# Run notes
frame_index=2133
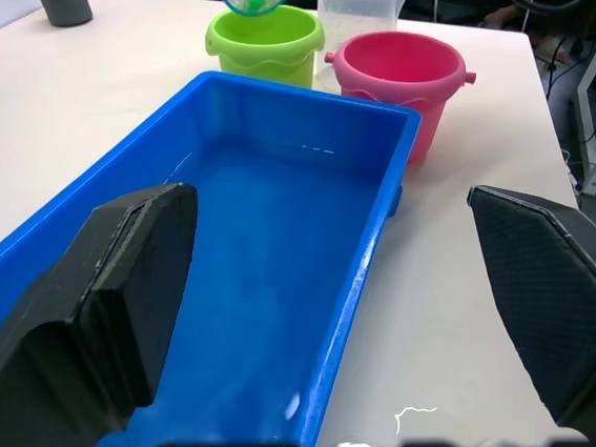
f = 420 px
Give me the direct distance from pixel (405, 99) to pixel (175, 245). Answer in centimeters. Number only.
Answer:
27.0
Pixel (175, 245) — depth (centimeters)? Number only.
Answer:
8.0
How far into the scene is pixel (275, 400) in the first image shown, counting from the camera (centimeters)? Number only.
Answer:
21.4
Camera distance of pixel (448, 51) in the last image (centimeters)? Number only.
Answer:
34.8
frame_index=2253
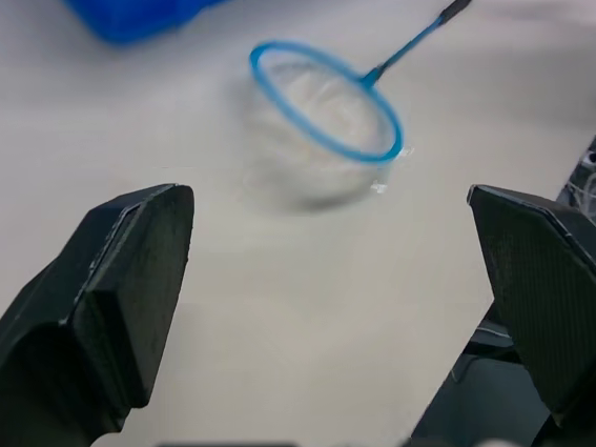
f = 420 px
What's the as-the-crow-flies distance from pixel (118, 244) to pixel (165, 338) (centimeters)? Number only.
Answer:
2.5
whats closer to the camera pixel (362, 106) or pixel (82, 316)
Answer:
pixel (82, 316)
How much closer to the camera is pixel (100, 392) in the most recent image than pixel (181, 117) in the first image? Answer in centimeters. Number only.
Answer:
26.7
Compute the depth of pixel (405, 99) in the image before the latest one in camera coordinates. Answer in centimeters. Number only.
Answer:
30.9
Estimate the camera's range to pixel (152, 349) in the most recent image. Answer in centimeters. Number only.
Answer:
7.1
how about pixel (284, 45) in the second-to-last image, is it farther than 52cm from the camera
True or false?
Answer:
false
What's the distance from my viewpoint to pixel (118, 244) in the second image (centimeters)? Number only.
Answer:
6.3
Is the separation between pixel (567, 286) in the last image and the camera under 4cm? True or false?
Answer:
false
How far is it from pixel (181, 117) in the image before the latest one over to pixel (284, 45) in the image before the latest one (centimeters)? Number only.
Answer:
10.6
